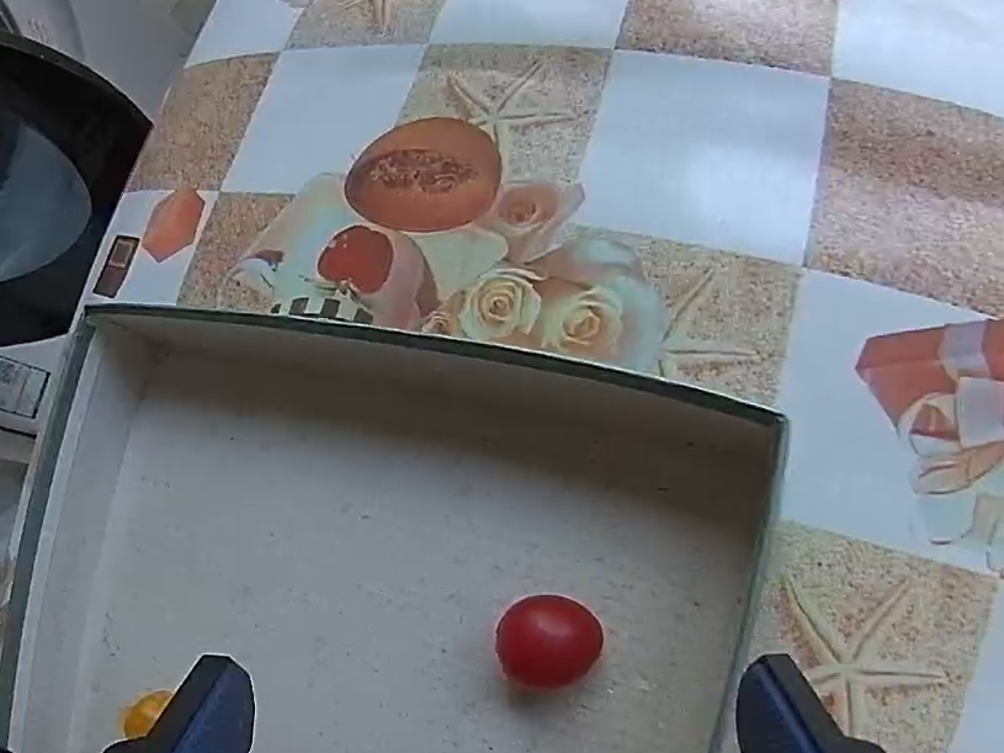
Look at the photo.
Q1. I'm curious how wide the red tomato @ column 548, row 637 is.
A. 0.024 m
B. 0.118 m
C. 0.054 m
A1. A

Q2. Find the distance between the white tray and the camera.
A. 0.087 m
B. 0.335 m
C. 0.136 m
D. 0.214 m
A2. D

